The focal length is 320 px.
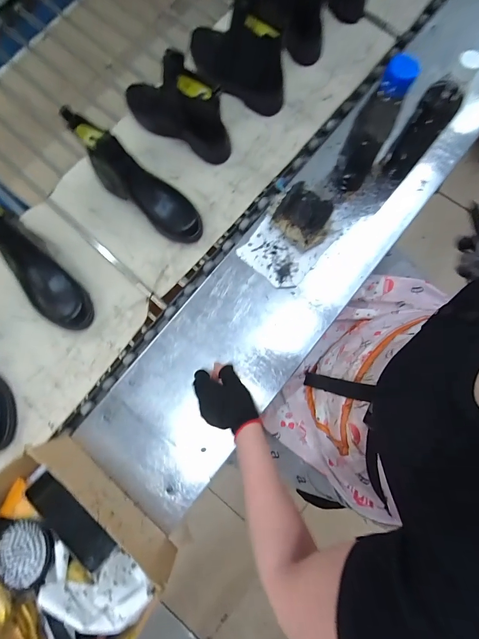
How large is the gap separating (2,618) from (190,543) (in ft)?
2.951

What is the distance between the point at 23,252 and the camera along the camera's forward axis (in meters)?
0.525

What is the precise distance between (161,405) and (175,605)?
102.6 cm

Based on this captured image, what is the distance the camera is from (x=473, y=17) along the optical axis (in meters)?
0.663

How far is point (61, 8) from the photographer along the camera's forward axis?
0.774 meters

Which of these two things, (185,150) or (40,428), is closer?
(40,428)

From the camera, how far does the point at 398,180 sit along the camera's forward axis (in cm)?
60.7

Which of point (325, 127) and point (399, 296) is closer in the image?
point (399, 296)

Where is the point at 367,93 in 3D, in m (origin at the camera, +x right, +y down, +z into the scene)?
(0.276, -0.487, 0.681)

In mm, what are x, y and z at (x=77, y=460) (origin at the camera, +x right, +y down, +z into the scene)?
(-252, 220, 494)

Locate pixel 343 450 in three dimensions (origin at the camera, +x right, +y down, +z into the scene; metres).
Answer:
(0.140, 0.177, 0.426)

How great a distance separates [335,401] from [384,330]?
0.132 meters

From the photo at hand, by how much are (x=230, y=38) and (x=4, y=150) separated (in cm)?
56.4

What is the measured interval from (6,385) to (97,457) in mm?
225

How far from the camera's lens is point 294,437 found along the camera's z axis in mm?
520

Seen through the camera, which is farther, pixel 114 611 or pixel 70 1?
pixel 70 1

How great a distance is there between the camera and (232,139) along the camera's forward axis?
649 millimetres

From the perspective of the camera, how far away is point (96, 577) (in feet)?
1.485

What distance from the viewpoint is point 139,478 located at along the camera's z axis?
532 millimetres

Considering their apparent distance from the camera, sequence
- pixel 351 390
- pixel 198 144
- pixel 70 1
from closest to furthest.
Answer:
1. pixel 351 390
2. pixel 198 144
3. pixel 70 1

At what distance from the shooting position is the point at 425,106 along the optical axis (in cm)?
48.7

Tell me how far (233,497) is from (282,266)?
3.220 ft

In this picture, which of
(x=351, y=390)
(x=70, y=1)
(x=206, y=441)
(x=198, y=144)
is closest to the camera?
(x=351, y=390)
